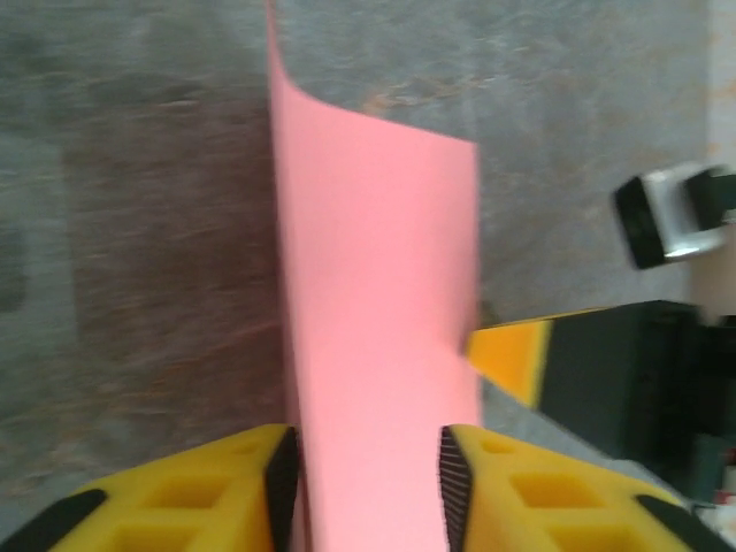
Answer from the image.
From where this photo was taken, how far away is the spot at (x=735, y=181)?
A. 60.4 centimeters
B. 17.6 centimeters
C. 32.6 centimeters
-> B
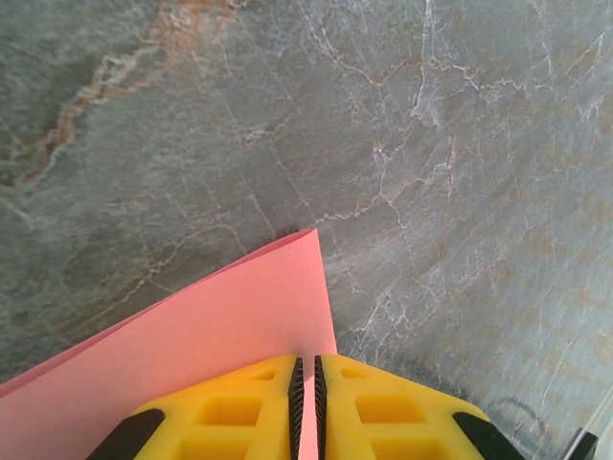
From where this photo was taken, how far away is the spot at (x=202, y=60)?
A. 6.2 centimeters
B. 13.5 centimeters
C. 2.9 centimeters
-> A
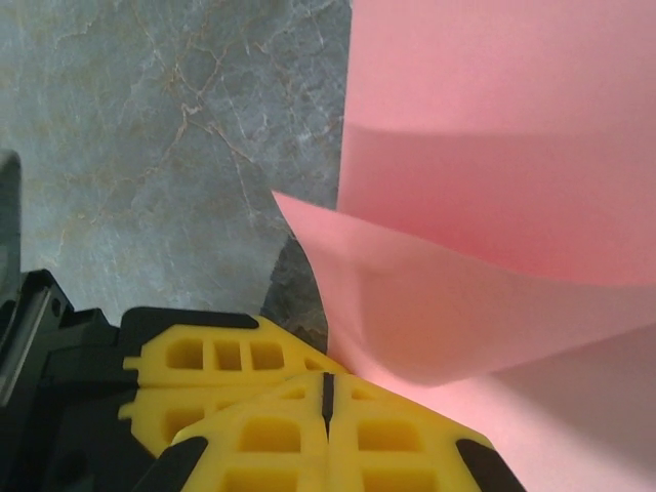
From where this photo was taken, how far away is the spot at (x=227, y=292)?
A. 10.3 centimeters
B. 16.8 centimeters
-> B
